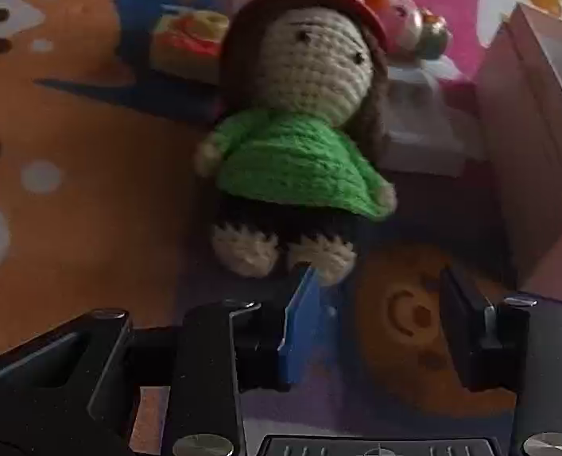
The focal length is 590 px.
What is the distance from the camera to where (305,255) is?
0.672 ft

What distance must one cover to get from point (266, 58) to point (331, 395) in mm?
130

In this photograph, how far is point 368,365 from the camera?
0.203 metres

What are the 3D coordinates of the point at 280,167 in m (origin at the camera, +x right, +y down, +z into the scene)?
(0.000, -0.021, 0.209)

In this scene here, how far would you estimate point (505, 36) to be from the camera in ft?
1.132

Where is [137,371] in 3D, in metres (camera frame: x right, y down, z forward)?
(-0.025, 0.025, 0.097)

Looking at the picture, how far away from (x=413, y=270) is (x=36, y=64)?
0.199 meters

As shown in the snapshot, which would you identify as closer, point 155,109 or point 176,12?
point 155,109

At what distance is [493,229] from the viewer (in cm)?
27.4

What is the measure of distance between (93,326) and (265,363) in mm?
30

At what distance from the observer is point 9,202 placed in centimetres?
20.4

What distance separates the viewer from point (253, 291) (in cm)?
21.2

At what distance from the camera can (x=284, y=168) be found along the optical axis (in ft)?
0.684

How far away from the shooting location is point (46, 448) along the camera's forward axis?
0.216ft

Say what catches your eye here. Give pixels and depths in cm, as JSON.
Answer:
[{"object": "doll", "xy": [296, 125], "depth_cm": 22.3}]

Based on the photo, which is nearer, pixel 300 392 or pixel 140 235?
pixel 300 392

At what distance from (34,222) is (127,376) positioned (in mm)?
129

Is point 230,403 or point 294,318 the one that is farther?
point 294,318
